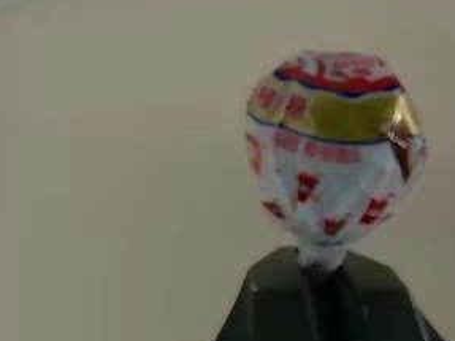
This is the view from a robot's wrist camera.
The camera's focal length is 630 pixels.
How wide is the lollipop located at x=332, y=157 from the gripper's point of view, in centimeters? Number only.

2.5

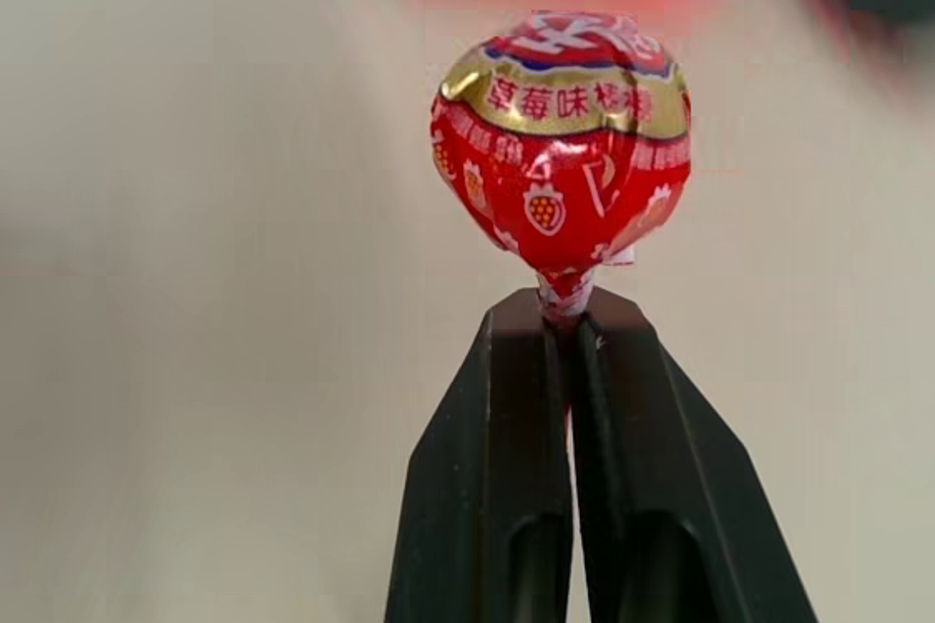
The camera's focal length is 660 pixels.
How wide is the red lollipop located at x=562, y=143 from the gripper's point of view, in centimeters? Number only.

3.0

